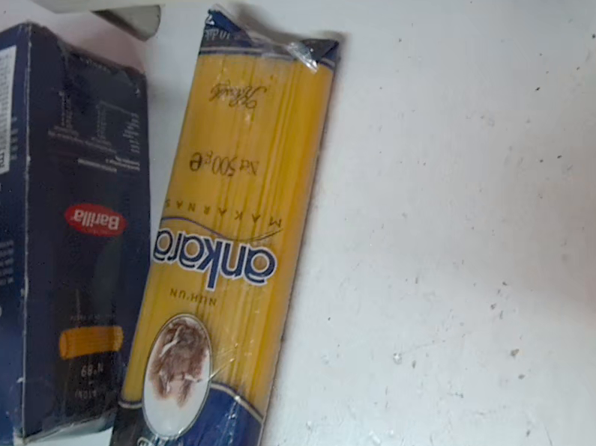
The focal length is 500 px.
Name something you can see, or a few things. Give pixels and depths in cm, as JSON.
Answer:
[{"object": "blue box", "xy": [31, 233], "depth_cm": 28.2}]

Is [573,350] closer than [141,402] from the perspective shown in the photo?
Yes

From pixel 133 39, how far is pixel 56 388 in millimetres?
213

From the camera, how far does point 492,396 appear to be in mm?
208

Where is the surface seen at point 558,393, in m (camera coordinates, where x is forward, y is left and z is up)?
(0.194, -0.108, -0.067)

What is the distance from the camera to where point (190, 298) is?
278 mm

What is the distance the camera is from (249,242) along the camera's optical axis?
26.6 centimetres

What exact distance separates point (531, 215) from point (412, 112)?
78 mm

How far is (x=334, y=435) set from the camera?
0.811 ft

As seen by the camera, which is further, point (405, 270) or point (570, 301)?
point (405, 270)

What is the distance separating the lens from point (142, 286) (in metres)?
0.327

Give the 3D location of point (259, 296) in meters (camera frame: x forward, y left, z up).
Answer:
(0.261, 0.016, -0.033)

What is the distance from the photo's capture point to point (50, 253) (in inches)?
11.28

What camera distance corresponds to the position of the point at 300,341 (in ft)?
0.871

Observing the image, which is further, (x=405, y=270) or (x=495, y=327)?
(x=405, y=270)

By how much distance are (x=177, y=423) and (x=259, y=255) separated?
0.281ft

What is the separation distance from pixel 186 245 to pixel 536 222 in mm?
177

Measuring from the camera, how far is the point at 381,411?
0.235m
